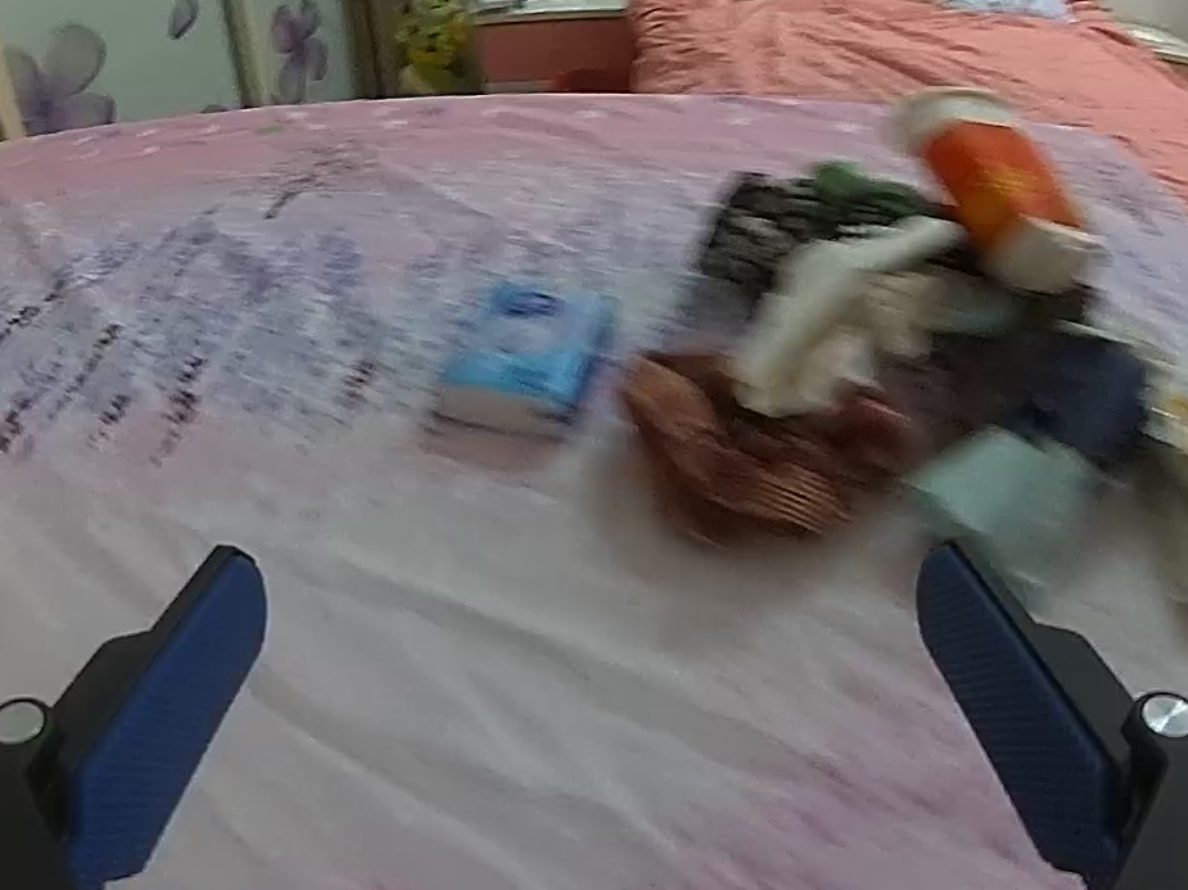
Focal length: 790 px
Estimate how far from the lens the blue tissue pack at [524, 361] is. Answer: approximately 28.9 centimeters
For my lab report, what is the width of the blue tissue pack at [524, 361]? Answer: approximately 5.4 centimeters
